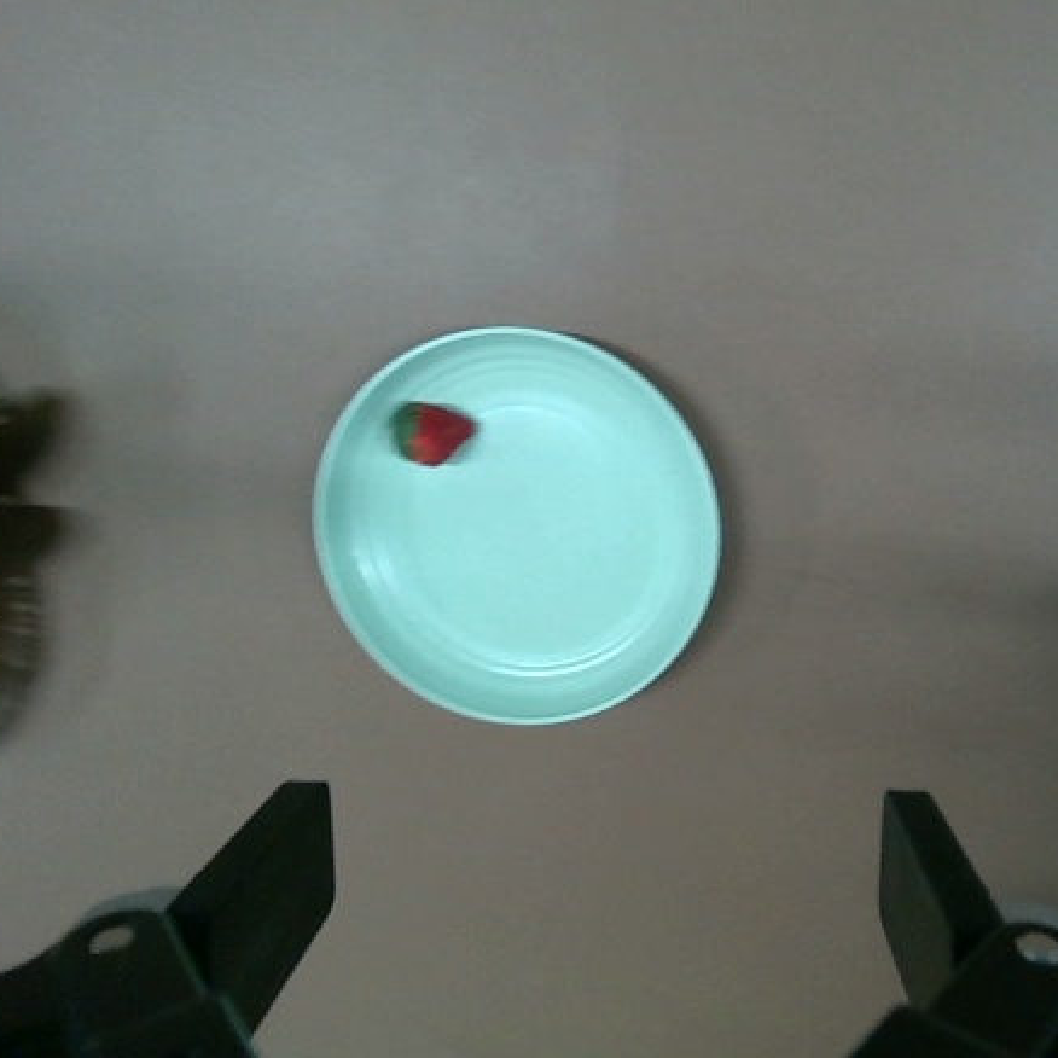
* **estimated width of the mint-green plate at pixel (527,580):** 198 millimetres
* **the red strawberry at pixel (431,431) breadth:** 31 millimetres
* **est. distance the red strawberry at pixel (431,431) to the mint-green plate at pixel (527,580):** 92 millimetres
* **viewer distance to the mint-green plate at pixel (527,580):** 479 millimetres
